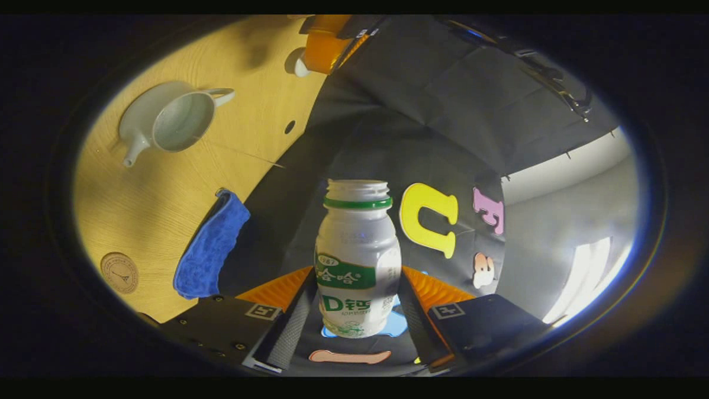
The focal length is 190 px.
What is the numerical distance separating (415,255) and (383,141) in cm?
44.7

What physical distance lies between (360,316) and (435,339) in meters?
0.07

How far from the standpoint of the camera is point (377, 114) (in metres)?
0.67

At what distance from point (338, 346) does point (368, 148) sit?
684 millimetres

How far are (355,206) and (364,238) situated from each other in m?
0.02

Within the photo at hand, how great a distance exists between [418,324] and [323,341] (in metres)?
0.42

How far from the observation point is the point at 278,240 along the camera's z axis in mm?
470

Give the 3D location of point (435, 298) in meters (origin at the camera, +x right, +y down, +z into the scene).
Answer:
(0.047, 0.063, 0.090)

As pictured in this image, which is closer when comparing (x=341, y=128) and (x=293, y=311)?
(x=293, y=311)

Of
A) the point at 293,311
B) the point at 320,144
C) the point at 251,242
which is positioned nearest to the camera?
the point at 293,311

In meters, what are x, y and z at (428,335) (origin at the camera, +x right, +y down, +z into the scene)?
(0.035, 0.069, 0.063)

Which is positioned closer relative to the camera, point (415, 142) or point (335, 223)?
point (335, 223)

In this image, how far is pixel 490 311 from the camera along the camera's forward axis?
60 millimetres

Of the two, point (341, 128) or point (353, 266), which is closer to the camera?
point (353, 266)

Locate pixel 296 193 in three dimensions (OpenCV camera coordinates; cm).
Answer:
(-16.3, -2.3, 53.7)

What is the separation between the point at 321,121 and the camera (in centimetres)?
62.6

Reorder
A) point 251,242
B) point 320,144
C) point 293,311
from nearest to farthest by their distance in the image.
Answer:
1. point 293,311
2. point 251,242
3. point 320,144

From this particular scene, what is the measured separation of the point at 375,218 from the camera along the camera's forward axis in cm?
11.2

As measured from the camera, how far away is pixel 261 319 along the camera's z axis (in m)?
0.06

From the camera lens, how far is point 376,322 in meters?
0.12

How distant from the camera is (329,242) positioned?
0.367 feet

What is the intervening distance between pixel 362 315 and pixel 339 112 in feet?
2.31

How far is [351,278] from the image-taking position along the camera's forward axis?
10.8 cm
